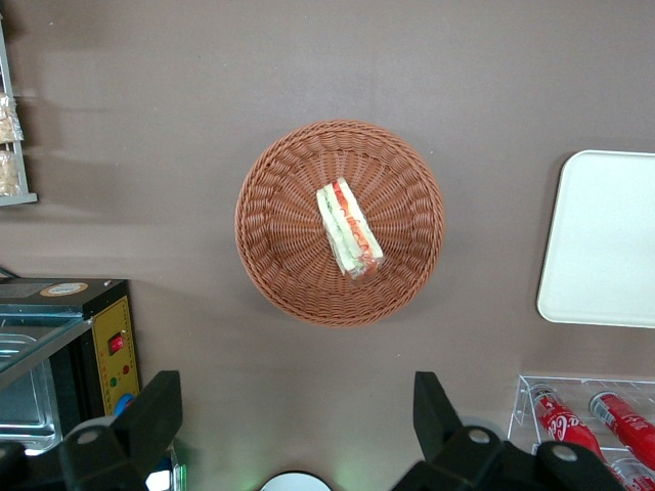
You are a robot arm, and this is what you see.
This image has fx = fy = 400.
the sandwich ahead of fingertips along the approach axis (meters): 0.359
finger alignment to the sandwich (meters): right 0.038 and up 0.019
